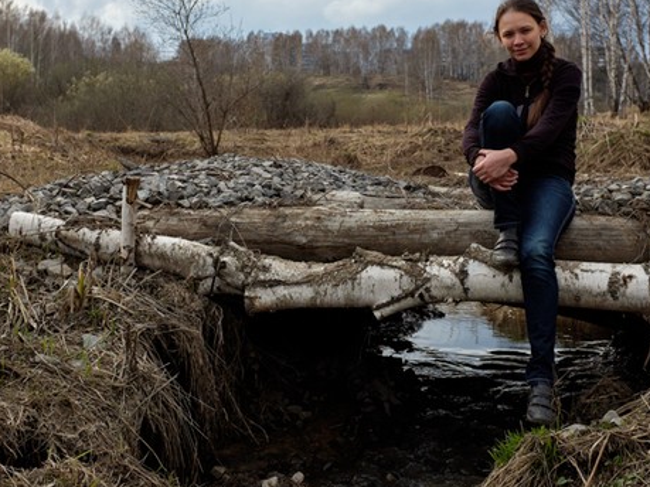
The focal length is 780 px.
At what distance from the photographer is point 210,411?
15.8ft

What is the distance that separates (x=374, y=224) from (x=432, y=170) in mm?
7390

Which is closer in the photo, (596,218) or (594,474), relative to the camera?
(594,474)

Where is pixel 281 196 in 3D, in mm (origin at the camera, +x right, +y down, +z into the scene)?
(-364, -396, 6438)

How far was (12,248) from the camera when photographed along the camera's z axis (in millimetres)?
5513

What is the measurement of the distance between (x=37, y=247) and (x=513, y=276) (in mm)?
3329

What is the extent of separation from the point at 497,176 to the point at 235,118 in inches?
535

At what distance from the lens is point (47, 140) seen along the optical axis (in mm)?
16933

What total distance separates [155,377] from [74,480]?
965 mm

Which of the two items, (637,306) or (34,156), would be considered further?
(34,156)

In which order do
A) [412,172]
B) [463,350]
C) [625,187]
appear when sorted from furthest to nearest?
[412,172]
[463,350]
[625,187]

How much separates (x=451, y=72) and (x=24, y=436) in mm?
71547

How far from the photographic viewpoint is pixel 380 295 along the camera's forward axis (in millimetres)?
4668

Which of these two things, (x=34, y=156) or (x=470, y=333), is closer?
(x=470, y=333)

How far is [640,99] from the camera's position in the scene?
25393mm

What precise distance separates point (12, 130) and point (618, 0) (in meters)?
18.1

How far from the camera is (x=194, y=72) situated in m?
15.2

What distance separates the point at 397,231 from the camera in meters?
5.10

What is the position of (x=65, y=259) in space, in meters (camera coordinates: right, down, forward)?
(-1.79, 0.11, 5.41)

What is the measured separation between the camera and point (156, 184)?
21.1 feet

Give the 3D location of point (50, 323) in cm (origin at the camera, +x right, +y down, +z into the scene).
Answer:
(-161, 47, 461)

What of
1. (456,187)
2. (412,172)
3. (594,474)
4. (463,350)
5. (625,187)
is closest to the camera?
(594,474)

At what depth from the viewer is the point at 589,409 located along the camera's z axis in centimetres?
438
